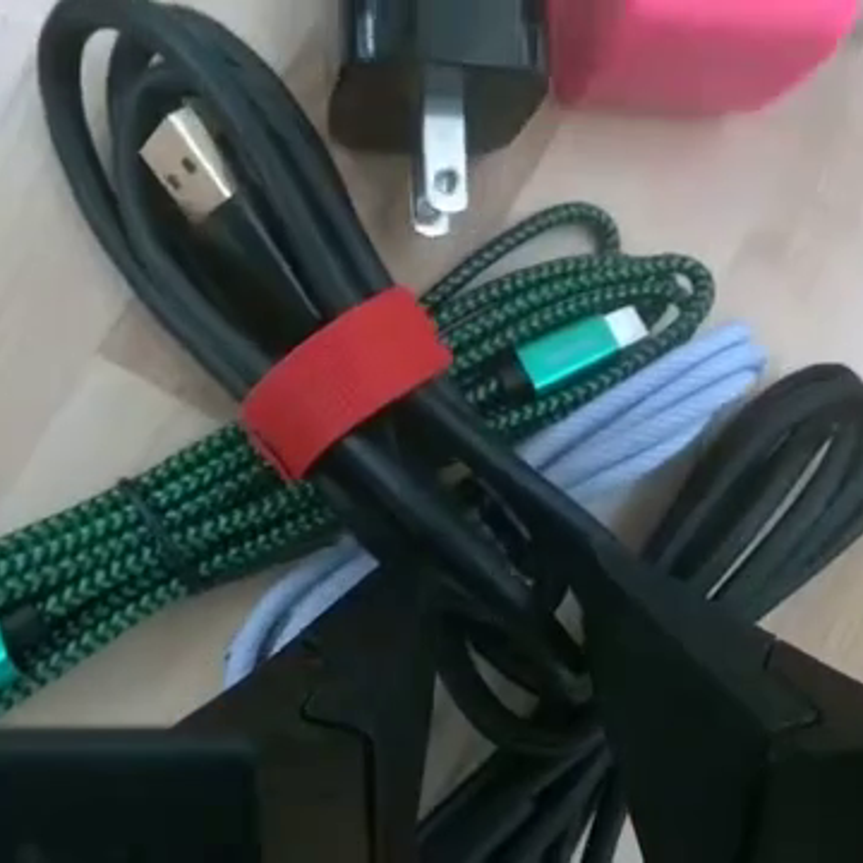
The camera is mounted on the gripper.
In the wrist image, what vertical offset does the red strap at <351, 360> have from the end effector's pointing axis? up 3.1 cm
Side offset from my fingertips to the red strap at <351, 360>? left 2.1 cm
